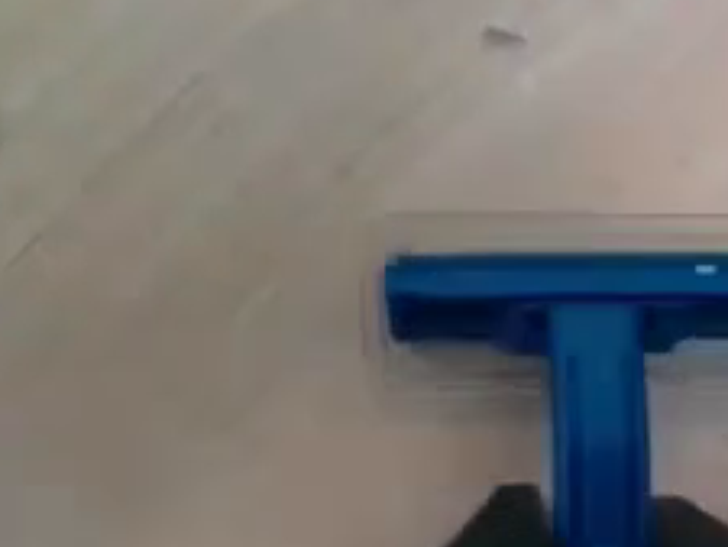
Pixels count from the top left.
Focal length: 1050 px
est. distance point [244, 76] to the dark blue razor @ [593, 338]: 4 cm
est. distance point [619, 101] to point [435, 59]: 2 cm
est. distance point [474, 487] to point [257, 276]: 3 cm
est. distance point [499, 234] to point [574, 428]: 2 cm
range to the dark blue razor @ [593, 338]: 10 cm
